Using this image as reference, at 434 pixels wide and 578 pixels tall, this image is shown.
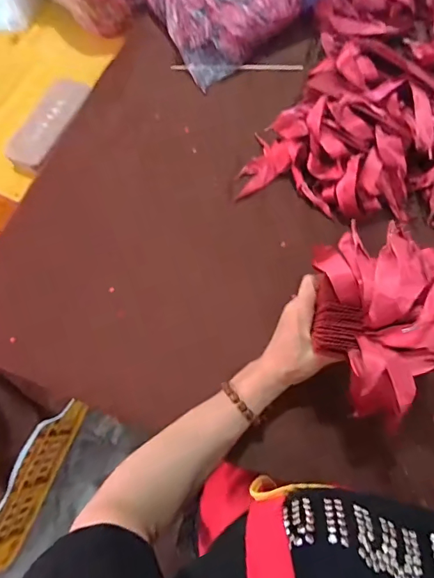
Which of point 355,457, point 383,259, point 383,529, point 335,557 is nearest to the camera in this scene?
point 335,557

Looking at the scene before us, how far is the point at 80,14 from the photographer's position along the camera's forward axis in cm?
67.6

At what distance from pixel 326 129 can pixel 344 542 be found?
404mm

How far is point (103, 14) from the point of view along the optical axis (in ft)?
2.19

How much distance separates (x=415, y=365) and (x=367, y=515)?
12.0cm

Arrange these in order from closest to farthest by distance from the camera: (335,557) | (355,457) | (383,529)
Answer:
(335,557) < (383,529) < (355,457)

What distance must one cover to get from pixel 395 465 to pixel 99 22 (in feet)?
2.57

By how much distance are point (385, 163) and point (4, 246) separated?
45.8 centimetres

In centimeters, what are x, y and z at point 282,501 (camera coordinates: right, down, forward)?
(4.3, 13.3, 28.0)

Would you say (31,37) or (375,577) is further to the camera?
(31,37)

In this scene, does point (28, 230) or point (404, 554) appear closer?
point (404, 554)

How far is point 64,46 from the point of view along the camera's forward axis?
29.40 inches

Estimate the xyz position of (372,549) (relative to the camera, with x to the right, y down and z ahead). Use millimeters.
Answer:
(91, 147, 250)

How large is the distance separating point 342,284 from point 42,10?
30.78 inches

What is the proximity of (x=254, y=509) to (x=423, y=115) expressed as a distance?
0.46 meters

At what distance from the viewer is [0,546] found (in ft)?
3.03

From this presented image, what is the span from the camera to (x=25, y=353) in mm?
521

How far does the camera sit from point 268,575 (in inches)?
9.13

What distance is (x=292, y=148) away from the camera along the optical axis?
502mm

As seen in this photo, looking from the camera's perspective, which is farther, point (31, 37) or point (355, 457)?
point (31, 37)

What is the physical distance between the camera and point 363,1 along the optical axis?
1.888 ft

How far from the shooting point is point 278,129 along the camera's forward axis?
19.58 inches

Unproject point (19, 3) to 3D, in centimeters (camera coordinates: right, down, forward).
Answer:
(-35.6, -52.3, 74.6)
